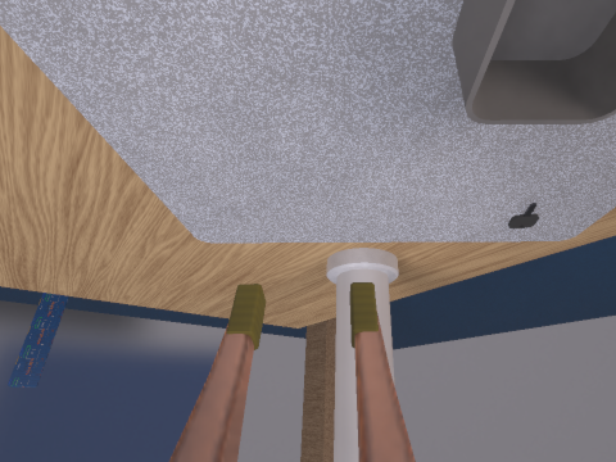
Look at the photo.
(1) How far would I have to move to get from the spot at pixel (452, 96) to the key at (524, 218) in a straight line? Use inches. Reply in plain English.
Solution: The spot at pixel (452, 96) and the key at (524, 218) are 7.1 inches apart.
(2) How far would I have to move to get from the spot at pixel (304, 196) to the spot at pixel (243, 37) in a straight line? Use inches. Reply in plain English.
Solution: The spot at pixel (304, 196) and the spot at pixel (243, 37) are 5.9 inches apart.
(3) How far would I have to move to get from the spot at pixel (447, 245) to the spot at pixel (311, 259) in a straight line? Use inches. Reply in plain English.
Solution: The spot at pixel (447, 245) and the spot at pixel (311, 259) are 6.5 inches apart.
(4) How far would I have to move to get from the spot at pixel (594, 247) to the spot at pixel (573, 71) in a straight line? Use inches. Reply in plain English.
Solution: The spot at pixel (594, 247) and the spot at pixel (573, 71) are 95.9 inches apart.
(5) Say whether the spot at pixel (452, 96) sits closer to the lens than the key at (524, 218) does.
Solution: Yes
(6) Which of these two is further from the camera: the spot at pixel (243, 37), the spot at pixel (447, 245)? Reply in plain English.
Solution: For the spot at pixel (243, 37) versus the spot at pixel (447, 245), the deeper object is the spot at pixel (447, 245).
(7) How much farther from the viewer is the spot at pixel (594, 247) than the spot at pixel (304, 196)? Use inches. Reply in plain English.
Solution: With the spot at pixel (304, 196) set to zero depth, the spot at pixel (594, 247) sits at 65.7 inches.
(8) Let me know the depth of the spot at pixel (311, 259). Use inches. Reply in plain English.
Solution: Seen from the camera, the spot at pixel (311, 259) lies at a depth of 17.6 inches.
